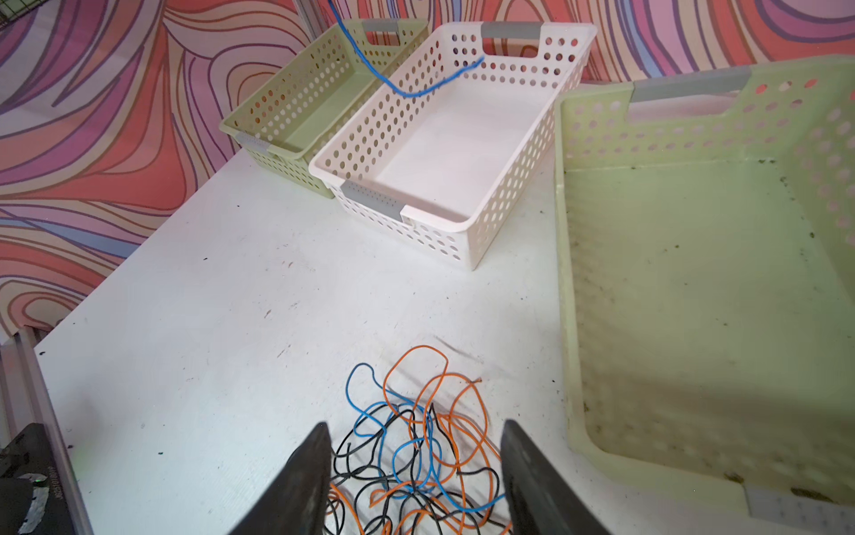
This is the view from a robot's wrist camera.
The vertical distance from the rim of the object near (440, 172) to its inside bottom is 8cm.
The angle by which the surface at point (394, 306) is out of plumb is 90 degrees.
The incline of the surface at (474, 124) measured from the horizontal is 3 degrees.
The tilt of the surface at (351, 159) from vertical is 3 degrees.
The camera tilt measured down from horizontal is 56 degrees.
